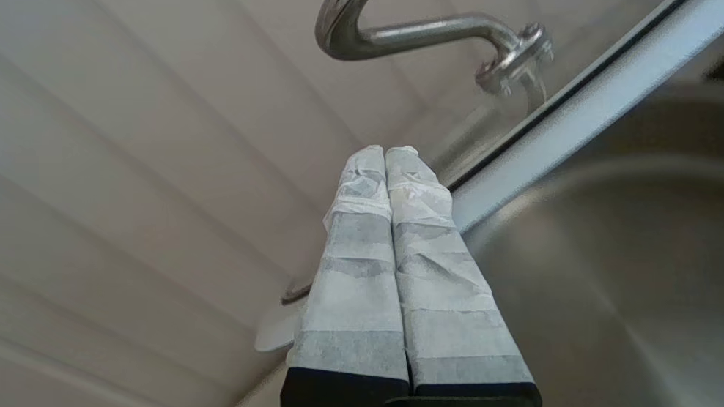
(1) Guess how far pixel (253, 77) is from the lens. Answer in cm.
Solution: About 39.7 centimeters from the camera.
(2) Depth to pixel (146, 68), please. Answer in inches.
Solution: 14.2 inches or so.
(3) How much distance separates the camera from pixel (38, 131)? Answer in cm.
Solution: It's 35.0 centimeters away.
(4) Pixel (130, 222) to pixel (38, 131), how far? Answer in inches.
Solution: ~4.1 inches
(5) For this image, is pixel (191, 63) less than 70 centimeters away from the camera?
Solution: Yes.
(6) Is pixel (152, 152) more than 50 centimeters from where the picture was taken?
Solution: No.
